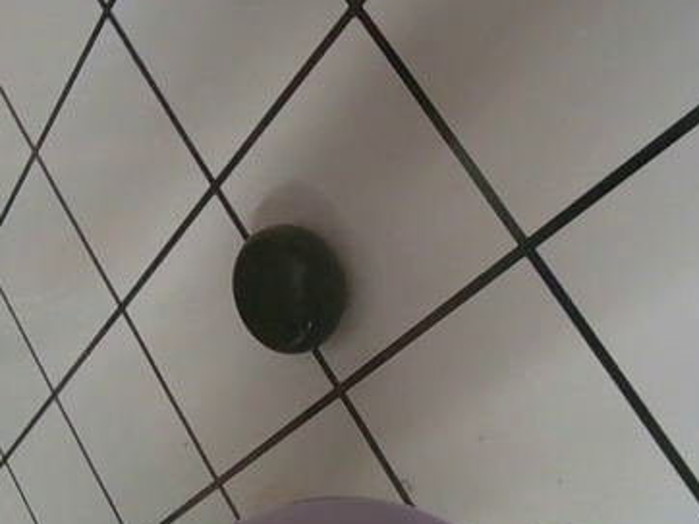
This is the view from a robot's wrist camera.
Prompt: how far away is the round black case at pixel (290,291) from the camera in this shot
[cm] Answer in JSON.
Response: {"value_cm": 27.8}

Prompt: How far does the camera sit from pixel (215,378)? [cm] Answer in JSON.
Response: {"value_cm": 34.5}

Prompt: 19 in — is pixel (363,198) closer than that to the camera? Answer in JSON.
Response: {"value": true}

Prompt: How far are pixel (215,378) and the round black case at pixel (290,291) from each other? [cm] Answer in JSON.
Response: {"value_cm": 8.8}

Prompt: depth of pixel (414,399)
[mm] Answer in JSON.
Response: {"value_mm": 276}

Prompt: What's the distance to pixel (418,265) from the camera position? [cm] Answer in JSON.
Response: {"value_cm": 26.5}

